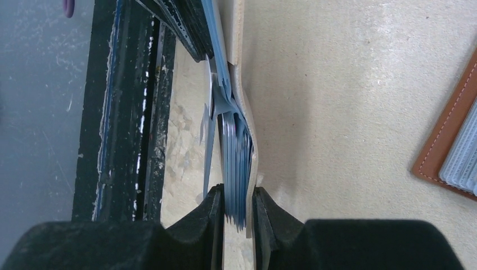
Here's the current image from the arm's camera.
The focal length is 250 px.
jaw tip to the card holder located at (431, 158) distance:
12 centimetres
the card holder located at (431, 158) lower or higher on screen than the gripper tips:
higher
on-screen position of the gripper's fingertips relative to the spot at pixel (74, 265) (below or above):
above
